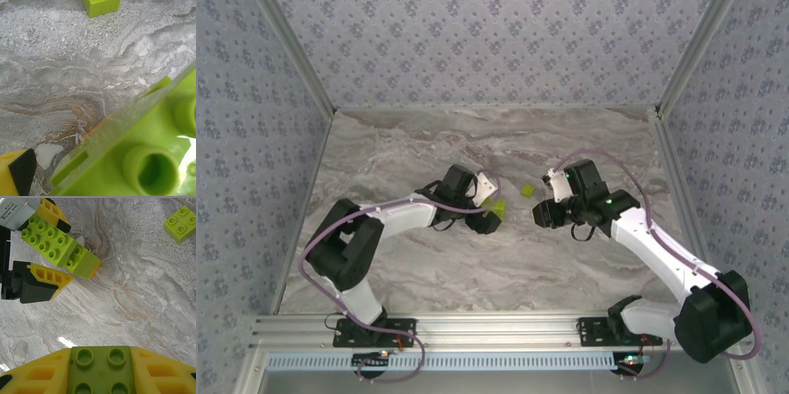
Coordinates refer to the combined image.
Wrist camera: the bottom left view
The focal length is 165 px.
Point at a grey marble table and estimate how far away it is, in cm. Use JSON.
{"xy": [153, 318], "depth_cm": 21.7}
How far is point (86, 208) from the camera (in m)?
0.281
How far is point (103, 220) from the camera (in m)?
0.265
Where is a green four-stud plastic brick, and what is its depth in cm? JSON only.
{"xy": [100, 371], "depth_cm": 7.3}
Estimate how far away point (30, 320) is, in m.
0.298
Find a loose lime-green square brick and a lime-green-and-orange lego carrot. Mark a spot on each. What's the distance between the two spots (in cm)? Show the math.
Loose lime-green square brick: at (182, 224), depth ≈ 20.0 cm
Lime-green-and-orange lego carrot: at (47, 239), depth ≈ 17.7 cm
Gap across the image ≈ 16.0 cm
Depth gap = 20.0 - 17.7 = 2.3 cm
Total distance = sqrt(gap across the image^2 + depth gap^2) = sqrt(16.0^2 + 2.3^2) = 16.2 cm
